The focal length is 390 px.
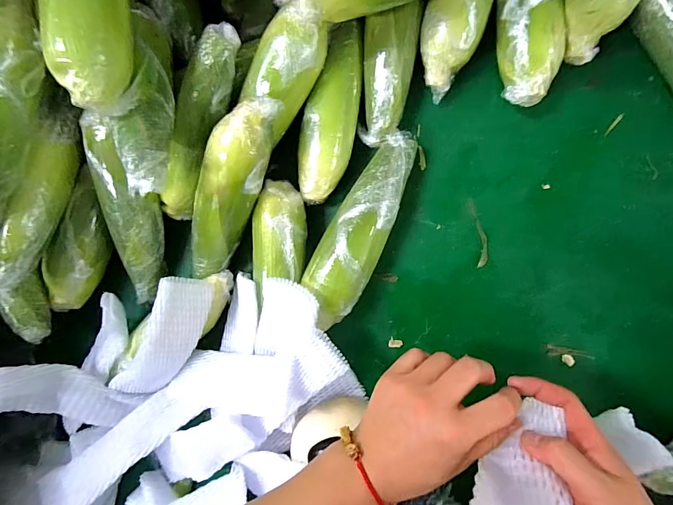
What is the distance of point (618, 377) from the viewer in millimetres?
424

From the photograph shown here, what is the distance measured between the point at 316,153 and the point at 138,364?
0.31 m

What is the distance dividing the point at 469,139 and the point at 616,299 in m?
0.24

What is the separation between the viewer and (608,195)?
1.388ft

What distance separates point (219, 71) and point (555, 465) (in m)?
0.44

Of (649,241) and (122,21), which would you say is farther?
(649,241)

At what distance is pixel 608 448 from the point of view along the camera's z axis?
10.59 inches

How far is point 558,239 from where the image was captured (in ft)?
1.41

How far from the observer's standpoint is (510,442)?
28.7cm

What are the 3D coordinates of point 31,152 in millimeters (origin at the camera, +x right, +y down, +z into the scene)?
(-321, -105, 408)

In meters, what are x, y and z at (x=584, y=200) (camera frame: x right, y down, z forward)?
(0.273, -0.057, 0.427)

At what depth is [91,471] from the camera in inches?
18.33

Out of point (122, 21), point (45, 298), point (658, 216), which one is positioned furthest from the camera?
point (45, 298)

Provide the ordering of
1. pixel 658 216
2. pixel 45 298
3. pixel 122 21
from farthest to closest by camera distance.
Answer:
pixel 45 298, pixel 658 216, pixel 122 21

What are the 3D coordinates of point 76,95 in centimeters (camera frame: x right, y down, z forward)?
(-21.6, -13.0, 32.1)

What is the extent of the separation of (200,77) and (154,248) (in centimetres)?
21.2

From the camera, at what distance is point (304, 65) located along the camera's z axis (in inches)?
15.17

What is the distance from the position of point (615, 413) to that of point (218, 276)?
0.42 meters

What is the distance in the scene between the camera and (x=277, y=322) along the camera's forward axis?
42.2 centimetres

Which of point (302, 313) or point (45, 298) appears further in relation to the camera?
point (45, 298)

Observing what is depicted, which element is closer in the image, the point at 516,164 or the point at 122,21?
the point at 122,21

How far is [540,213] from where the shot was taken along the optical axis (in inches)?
17.06

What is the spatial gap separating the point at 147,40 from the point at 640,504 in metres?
0.56
